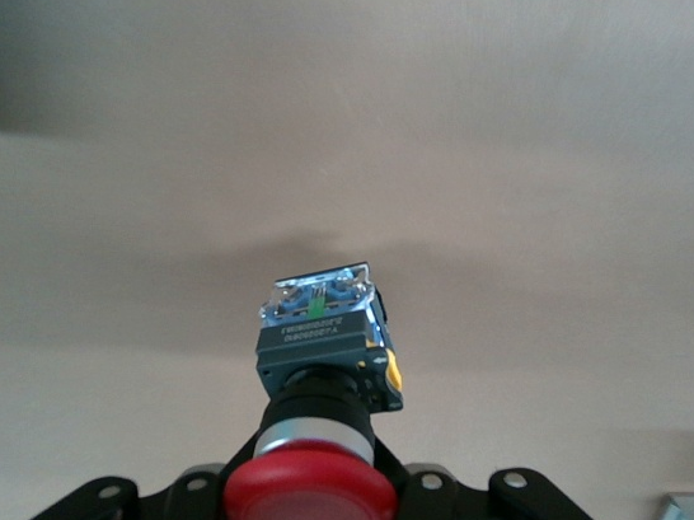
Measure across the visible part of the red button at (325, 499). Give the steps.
True size ≈ 3.7 cm
Opposite edges: (224, 499), (395, 499)
Size in the image = 395 - 224 = 171 px
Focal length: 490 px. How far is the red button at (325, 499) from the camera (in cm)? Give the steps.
Distance = focal length * true size / size in the image = 490 * 3.7 / 171 = 10.6 cm
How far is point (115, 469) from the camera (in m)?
0.251
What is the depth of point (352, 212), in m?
0.188
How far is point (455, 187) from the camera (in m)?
0.184
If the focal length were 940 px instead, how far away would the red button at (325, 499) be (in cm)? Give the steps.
Distance = focal length * true size / size in the image = 940 * 3.7 / 171 = 20.3 cm
